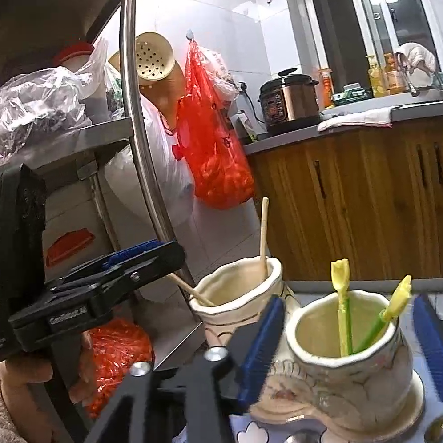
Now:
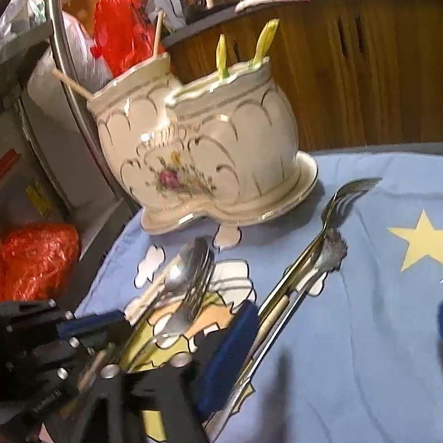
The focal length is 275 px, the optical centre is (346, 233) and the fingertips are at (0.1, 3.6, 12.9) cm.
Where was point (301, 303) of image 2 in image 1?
out of view
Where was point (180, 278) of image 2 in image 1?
out of view
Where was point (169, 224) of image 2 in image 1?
[277, 420]
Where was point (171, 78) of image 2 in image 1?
[287, 294]
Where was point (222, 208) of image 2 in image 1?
[336, 422]
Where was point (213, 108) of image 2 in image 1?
[348, 376]
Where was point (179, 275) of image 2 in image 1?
out of view
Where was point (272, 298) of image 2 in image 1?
out of view
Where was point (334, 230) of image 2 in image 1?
out of view
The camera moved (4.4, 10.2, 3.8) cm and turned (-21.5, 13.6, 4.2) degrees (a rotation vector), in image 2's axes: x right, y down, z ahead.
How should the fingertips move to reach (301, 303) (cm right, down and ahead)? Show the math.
Match in image 1: out of view, so can't triangulate
Estimated depth ≈ 16.0 cm
Right of the camera ≈ -2.7 cm
Down from the camera ≈ 4.2 cm
Offset = (right, down, depth) - fingertips = (-2.7, 4.2, 16.0) - (0.1, 3.6, 12.9) = (-2.8, 0.6, 3.1) cm
Is that point where the fingertips would close? no
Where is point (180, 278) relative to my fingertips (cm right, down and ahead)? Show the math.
Match in image 1: out of view, so can't triangulate
Estimated depth ≈ 17.6 cm
Right of the camera ≈ -12.3 cm
Down from the camera ≈ 3.3 cm
Offset = (right, down, depth) - fingertips = (-12.3, 3.3, 17.6) - (0.1, 3.6, 12.9) = (-12.4, -0.3, 4.7) cm
Is that point where the fingertips would close? no
